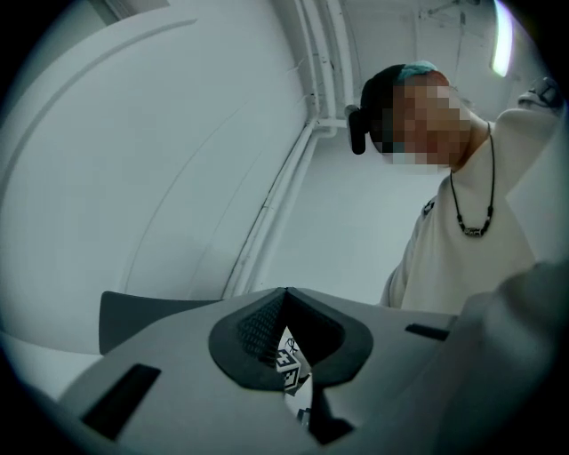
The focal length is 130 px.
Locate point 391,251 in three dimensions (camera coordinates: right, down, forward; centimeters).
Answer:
(69.3, 18.2, 73.6)

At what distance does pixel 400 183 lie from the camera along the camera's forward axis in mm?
880

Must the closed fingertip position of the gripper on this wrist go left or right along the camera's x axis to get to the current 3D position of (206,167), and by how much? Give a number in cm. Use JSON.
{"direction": "left", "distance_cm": 31.9}

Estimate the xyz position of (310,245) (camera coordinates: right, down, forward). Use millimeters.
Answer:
(175, 150, 917)

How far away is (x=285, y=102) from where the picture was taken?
0.83 metres

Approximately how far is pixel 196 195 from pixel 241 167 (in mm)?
279

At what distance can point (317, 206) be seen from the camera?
1025 millimetres

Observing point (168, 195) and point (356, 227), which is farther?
point (356, 227)

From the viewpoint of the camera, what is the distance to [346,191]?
1007 mm

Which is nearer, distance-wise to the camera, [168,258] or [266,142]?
[168,258]

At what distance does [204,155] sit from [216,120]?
0.16m

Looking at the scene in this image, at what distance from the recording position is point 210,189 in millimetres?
506

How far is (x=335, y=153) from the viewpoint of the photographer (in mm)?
1208

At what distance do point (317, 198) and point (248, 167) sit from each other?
600 mm

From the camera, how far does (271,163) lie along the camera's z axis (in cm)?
86.8

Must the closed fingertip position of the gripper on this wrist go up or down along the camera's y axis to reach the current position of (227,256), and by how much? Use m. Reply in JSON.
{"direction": "down", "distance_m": 0.118}

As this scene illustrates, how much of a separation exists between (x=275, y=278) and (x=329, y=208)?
650 mm

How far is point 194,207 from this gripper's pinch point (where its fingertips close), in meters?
0.51

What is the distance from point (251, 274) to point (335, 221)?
686mm

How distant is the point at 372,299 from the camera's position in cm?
66.9

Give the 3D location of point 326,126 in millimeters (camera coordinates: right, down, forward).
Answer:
(464, -1101, 1283)

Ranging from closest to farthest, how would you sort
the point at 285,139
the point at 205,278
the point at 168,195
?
1. the point at 168,195
2. the point at 205,278
3. the point at 285,139

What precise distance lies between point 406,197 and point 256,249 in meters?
1.17

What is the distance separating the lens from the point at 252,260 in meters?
0.76

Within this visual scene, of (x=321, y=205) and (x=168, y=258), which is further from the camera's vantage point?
(x=321, y=205)

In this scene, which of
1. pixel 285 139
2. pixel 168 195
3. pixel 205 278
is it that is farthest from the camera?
pixel 285 139

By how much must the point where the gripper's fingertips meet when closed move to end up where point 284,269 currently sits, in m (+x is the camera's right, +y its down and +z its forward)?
(-0.018, 0.262, 0.789)
